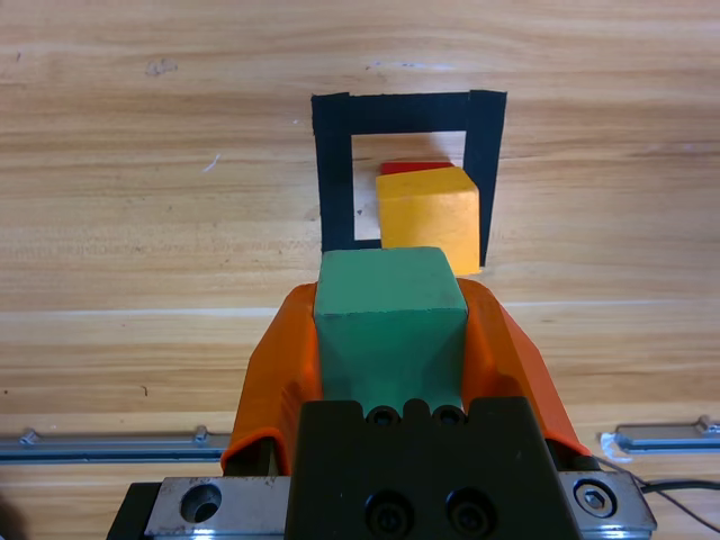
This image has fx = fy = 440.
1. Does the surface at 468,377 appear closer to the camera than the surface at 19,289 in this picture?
yes
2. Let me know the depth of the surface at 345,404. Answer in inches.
3.2
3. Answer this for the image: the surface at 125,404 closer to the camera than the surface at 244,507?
no
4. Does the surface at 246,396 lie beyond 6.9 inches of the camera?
no
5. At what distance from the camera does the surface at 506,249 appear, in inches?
10.7
